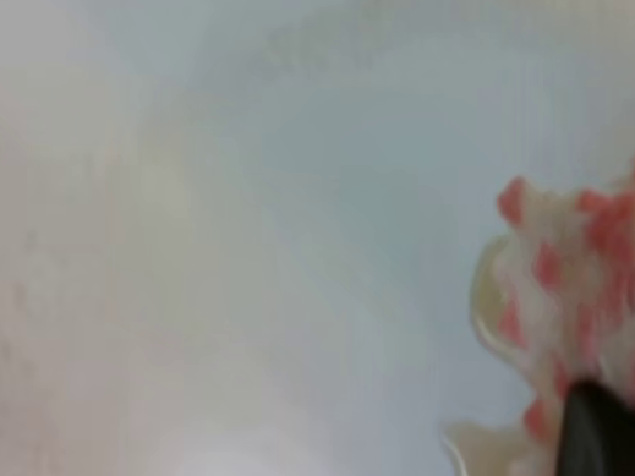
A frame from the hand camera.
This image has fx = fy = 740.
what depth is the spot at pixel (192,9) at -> about 185 mm
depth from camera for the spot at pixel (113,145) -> about 195 mm
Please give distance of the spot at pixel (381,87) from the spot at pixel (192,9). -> about 55 mm
